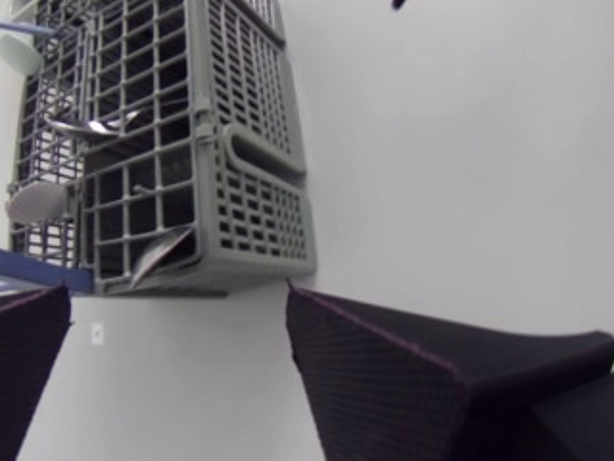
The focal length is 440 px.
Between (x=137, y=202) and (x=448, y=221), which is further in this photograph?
(x=448, y=221)

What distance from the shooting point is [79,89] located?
0.20 metres

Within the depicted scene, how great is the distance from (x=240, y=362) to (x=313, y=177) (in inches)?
5.07

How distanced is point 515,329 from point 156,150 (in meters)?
0.20

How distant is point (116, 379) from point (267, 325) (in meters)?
0.15

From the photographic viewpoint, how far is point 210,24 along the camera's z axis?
0.618 ft

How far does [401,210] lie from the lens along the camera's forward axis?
0.25m

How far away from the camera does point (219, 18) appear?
0.21 metres

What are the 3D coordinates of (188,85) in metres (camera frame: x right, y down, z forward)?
(-0.048, -0.061, 0.171)

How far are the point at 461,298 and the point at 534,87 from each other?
128 mm

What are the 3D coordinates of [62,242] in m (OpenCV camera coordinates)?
(-0.118, 0.008, 0.189)

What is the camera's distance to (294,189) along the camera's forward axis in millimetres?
250

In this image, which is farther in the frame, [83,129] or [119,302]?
[119,302]

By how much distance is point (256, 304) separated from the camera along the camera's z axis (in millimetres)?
280

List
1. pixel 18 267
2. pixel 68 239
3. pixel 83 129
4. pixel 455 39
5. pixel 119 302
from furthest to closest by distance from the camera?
pixel 119 302, pixel 455 39, pixel 68 239, pixel 83 129, pixel 18 267

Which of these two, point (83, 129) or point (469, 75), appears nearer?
point (83, 129)

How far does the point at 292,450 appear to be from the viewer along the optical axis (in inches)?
10.02

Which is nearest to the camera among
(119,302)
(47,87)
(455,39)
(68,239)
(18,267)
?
(18,267)

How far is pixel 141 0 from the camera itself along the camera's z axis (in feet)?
0.64

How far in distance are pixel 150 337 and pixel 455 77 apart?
27.9cm

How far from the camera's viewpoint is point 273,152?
23.1 cm

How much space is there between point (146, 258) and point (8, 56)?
18.1 cm

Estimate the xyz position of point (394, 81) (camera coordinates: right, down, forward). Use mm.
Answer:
(59, -91, 262)
